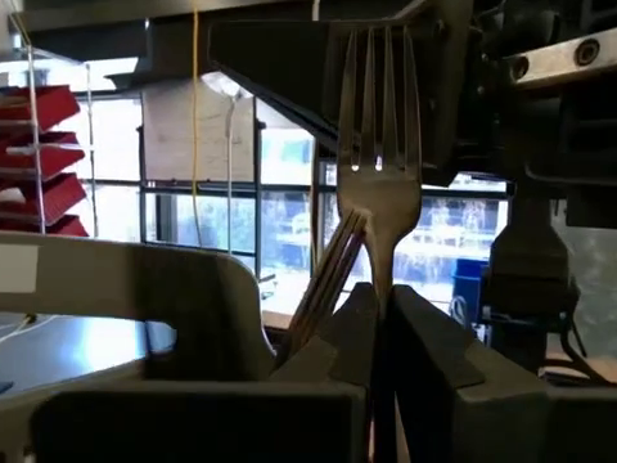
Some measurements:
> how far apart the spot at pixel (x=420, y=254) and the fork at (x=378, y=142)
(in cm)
299
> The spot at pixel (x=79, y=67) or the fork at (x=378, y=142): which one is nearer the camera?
fork at (x=378, y=142)
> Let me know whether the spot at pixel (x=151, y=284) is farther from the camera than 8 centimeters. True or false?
True
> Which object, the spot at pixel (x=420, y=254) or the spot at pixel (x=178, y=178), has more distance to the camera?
spot at pixel (x=178, y=178)
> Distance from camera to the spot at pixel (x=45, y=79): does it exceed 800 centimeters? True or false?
False
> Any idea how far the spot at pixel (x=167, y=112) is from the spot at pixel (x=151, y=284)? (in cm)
361
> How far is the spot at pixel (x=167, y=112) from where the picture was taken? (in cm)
344
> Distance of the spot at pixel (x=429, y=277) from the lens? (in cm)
299
